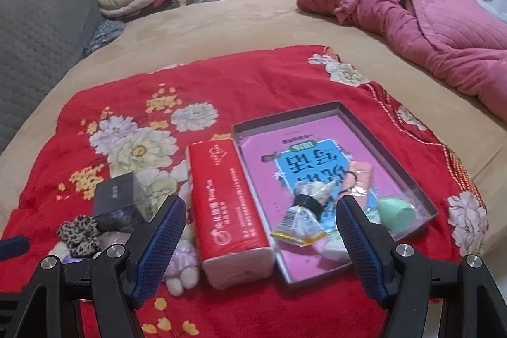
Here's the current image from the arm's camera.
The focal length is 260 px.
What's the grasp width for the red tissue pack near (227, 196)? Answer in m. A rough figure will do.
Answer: I'd say 0.07 metres.
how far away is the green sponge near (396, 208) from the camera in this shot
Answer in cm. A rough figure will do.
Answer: The green sponge near (396, 208) sits about 28 centimetres away.
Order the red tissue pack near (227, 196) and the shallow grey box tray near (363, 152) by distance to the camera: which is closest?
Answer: The red tissue pack is closer.
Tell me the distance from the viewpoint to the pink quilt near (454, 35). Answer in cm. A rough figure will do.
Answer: I'd estimate 60 centimetres.
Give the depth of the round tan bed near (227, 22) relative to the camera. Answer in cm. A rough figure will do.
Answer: Approximately 116 centimetres.
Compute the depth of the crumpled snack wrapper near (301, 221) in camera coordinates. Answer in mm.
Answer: That's 297 millimetres.
